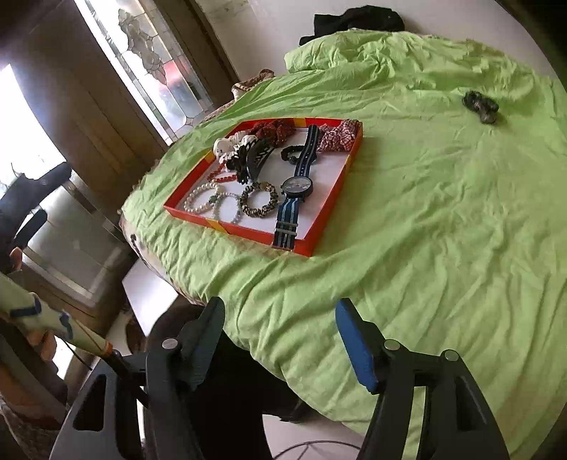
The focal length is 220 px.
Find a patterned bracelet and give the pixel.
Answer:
(258, 199)

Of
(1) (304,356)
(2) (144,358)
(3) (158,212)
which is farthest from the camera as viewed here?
(3) (158,212)

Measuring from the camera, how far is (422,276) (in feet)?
0.567

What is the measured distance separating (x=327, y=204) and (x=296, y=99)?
453 millimetres

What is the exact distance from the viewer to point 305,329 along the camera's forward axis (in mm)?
190

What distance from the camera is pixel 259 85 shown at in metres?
0.595

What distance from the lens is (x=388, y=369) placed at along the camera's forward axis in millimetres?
61

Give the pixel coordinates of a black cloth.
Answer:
(354,19)

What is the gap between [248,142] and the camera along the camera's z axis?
342mm

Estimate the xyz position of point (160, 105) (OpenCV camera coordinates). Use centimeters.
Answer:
(-59.1, -68.6, 79.8)

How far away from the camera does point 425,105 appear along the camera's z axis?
0.334 metres

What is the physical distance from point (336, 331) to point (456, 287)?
12.5 centimetres

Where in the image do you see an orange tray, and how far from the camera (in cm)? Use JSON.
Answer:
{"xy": [326, 212], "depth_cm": 24.0}

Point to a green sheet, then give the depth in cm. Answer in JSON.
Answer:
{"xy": [442, 212], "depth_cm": 20.5}

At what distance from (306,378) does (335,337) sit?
0.157 feet

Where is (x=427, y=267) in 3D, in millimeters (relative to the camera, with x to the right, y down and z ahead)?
(143, 23, 176)

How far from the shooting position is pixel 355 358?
8.1 centimetres

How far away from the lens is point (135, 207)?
464 millimetres

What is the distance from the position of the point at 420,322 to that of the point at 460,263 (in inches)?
3.09

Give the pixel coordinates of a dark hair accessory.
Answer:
(481, 104)

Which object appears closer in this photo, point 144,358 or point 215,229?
point 144,358

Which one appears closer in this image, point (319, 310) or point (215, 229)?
point (319, 310)

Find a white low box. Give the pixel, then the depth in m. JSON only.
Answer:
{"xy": [149, 293], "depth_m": 0.607}
